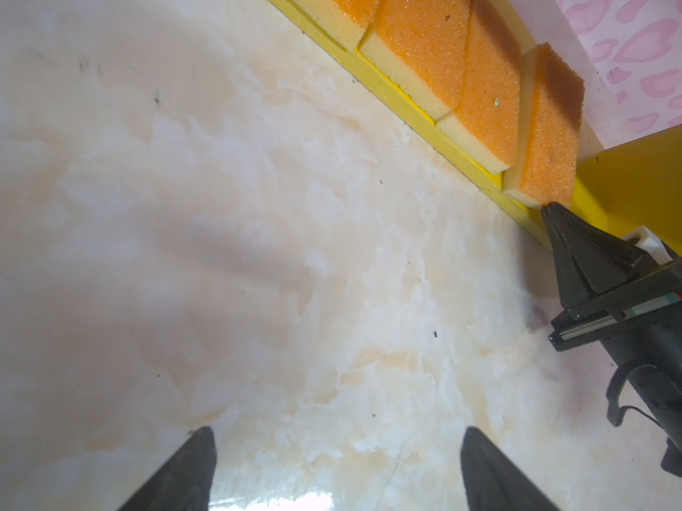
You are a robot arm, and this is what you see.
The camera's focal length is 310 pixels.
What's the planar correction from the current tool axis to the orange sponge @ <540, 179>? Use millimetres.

Right by 171 mm, then up by 34 mm.

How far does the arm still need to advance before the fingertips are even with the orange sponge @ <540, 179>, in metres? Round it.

~0.19 m.

